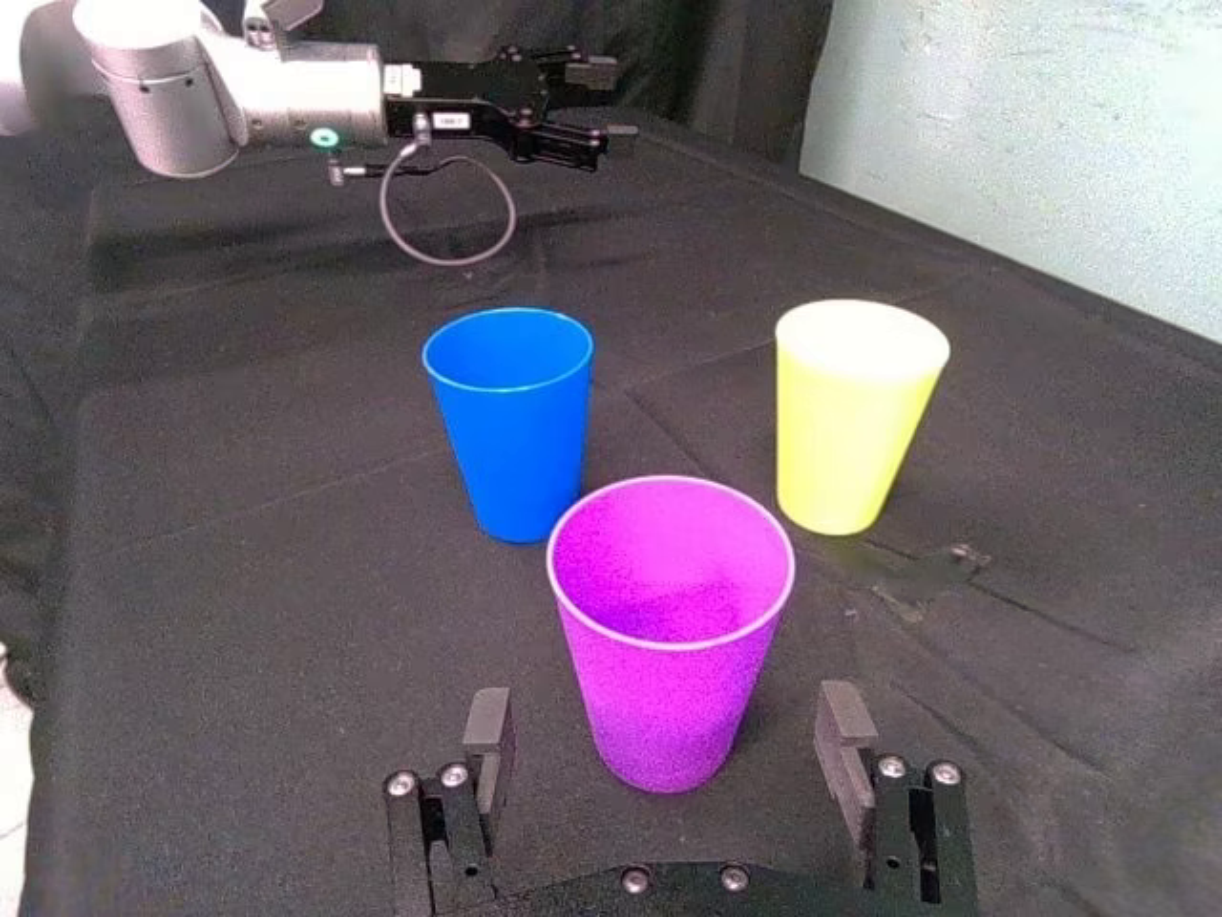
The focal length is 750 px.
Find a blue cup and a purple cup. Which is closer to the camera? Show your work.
Blue cup: pixel (506, 367), depth ~ 31.6 cm
Purple cup: pixel (669, 568), depth ~ 23.5 cm
Depths: 23.5 < 31.6
Closer to the camera: purple cup
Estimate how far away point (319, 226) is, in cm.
60.8
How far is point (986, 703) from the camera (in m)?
0.251
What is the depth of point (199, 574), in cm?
30.2
